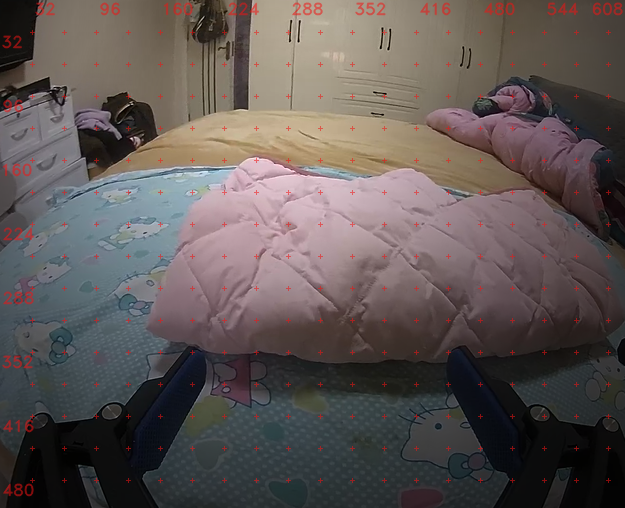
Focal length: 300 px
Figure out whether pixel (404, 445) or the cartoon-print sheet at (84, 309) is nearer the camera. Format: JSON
{"estimate": "pixel (404, 445)"}
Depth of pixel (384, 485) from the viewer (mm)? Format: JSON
{"estimate_mm": 151}
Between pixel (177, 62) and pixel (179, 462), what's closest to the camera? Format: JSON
{"estimate": "pixel (179, 462)"}
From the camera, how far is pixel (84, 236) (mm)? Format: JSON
{"estimate_mm": 389}
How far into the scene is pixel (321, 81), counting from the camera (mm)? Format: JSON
{"estimate_mm": 2193}
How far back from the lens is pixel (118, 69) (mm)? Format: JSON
{"estimate_mm": 1566}
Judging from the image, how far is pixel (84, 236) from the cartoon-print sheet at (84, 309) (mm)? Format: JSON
{"estimate_mm": 199}
